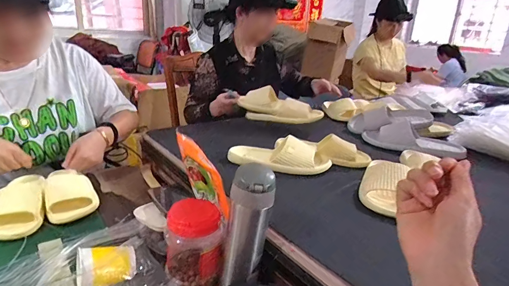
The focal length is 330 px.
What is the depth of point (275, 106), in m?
1.034
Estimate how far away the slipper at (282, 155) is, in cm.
80.0
